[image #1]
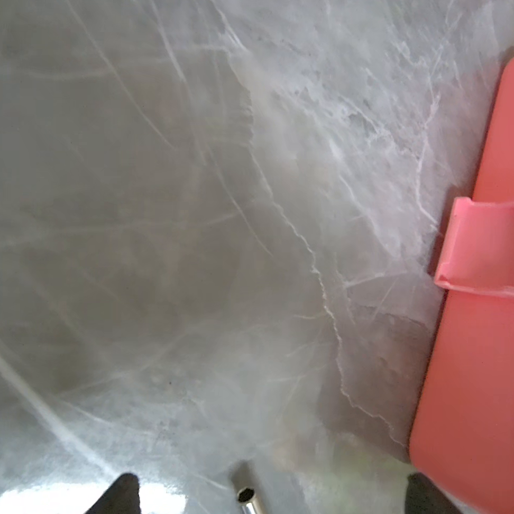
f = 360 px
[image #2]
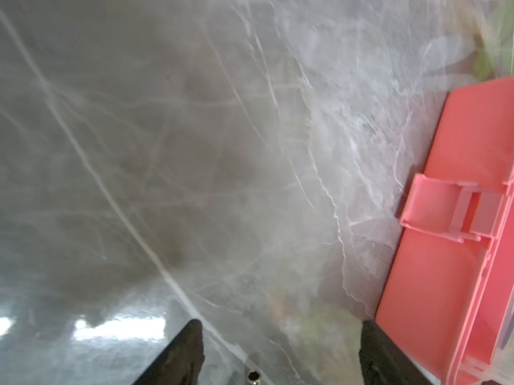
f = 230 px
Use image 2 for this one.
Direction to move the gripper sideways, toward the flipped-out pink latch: right.
